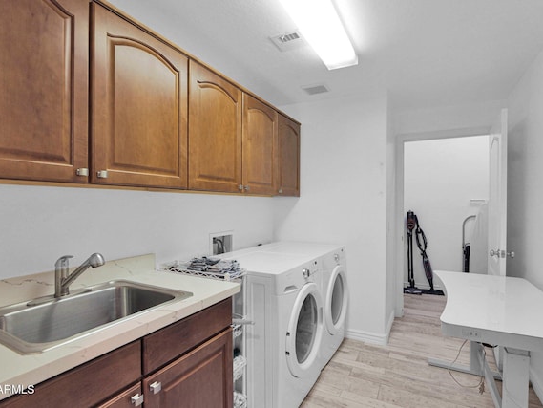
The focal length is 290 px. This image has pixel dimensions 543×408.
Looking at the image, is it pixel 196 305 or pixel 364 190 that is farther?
pixel 364 190

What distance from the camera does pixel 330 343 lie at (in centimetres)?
237

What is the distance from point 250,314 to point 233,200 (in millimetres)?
1069

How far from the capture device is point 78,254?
4.50 feet

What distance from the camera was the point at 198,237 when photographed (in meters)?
2.09

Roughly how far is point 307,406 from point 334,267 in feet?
3.32

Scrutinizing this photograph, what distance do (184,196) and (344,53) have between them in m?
1.46

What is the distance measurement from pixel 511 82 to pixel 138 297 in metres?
3.30

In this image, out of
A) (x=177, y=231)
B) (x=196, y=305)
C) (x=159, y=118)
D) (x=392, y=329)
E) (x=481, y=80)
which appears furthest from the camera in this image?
(x=392, y=329)

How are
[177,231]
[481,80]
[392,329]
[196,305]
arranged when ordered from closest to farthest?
[196,305] → [177,231] → [481,80] → [392,329]

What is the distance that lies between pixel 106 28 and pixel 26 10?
0.88 feet

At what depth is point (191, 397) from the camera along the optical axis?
113cm

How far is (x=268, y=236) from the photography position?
3066mm

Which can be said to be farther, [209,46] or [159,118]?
[209,46]

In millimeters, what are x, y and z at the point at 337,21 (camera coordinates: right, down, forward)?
(370, -1025, 1654)

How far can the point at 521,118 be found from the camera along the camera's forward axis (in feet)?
7.97

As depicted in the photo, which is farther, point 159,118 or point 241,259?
point 241,259

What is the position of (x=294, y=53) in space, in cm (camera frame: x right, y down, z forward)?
(16, -107, 211)

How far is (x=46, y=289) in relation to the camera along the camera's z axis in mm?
1239

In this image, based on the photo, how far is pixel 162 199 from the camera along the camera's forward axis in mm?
1817

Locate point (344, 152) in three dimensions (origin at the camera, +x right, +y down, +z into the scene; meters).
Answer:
(0.72, -0.51, 2.90)

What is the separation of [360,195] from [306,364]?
5.21ft

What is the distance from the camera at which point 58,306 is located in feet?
3.86
